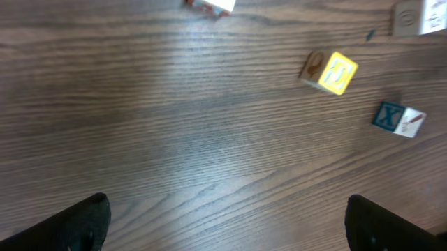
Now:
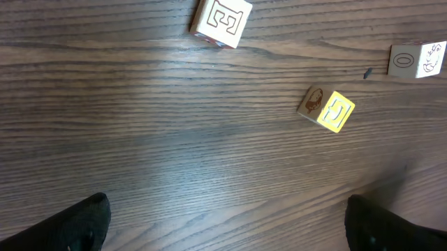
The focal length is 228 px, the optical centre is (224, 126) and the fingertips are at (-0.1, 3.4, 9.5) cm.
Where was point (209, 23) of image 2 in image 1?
out of view
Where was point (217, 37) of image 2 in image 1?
[213, 1]
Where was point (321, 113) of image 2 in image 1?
[322, 75]
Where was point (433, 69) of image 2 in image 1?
[440, 23]
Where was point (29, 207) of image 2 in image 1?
[53, 179]
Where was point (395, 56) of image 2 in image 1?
[399, 15]
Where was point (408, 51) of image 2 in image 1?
[411, 8]
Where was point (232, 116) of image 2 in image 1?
[235, 85]
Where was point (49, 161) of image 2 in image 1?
[67, 135]
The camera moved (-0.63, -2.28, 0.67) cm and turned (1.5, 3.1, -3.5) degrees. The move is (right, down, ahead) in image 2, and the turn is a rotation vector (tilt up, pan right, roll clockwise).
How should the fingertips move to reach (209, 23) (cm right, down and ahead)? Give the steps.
Same point in image 1: out of view, so can't triangulate
Depth by eye ≈ 14.4 cm
Right of the camera = (x - centre x) × depth / focal length = (209 - 224) × 14.4 / 228 = -0.9 cm
Down from the camera = (y - centre y) × depth / focal length = (23 - 126) × 14.4 / 228 = -6.5 cm
From the fingertips = (right, down, depth) - fingertips = (-0.9, -6.5, 14.4) - (-0.1, 3.4, 9.5) = (-0.8, -9.9, 4.9) cm
Would closing now pinch that exact spot? no
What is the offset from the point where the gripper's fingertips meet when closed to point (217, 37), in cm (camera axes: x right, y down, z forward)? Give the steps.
Same point in image 1: (213, 1)
Lens distortion: small
With the camera's turn undone = (213, 1) rotated by (-1.5, -3.1, 3.5) degrees = (208, 7)
Shift in y = 7 - 37 = -30 px
Pixels from centre = 7 - 126 = -119 px
Depth = (focal length × move down - pixels from centre × move ahead) / shift = (228 × (-2.28) - (-119) × 0.67) / (-30) = (-519.84 - (-79.73)) / (-30) = -440.11 / (-30) = 14.7 cm
Right of the camera = (x - centre x) × depth / focal length = (217 - 224) × 14.7 / 228 = -0.5 cm
Down from the camera = (y - centre y) × depth / focal length = (37 - 126) × 14.7 / 228 = -5.7 cm
From the fingertips = (right, down, depth) - fingertips = (-0.5, -5.7, 14.7) - (-0.1, 3.4, 9.5) = (-0.4, -9.1, 5.2) cm
Would closing now pinch that exact spot? no
